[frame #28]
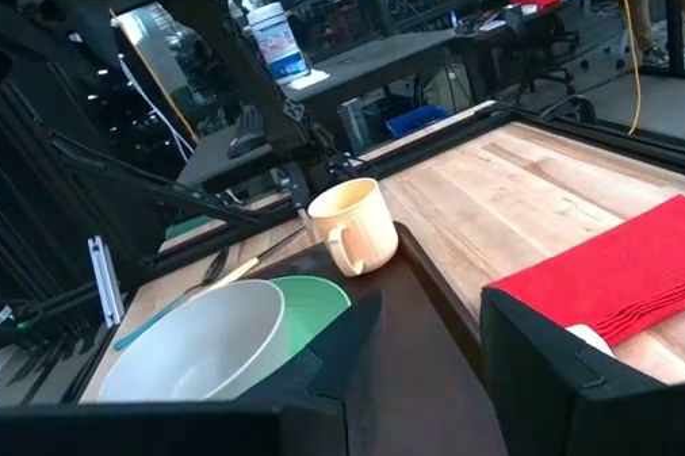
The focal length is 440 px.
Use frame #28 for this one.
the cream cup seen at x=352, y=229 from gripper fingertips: 37.4 cm
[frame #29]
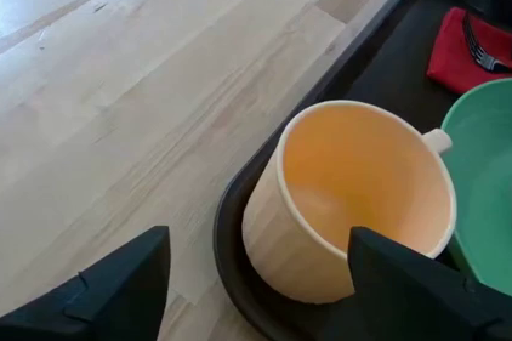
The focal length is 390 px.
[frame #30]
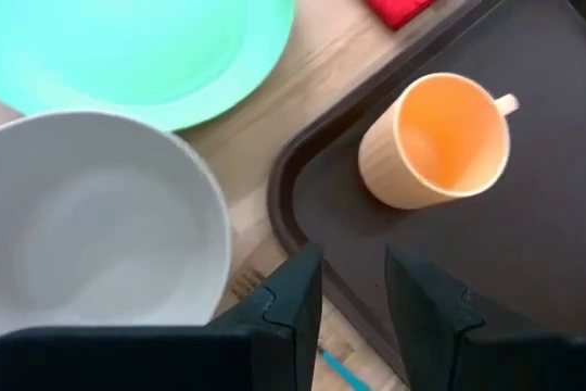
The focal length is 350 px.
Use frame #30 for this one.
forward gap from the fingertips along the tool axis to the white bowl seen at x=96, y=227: 13.9 cm
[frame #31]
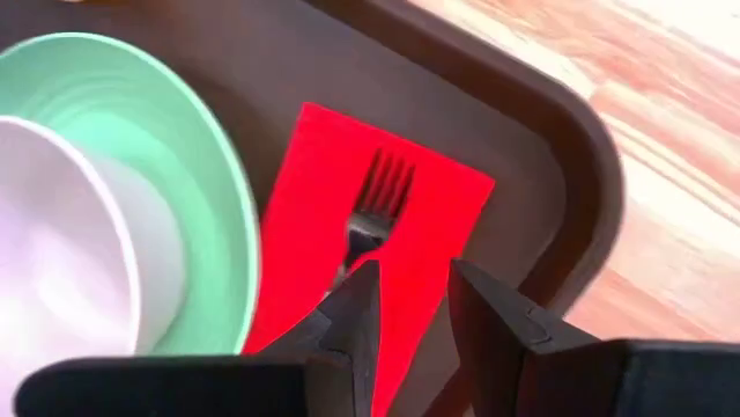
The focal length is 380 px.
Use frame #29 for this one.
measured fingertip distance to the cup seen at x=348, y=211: 15.5 cm
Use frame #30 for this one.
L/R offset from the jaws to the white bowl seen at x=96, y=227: 18.2 cm left
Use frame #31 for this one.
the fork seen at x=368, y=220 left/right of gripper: left
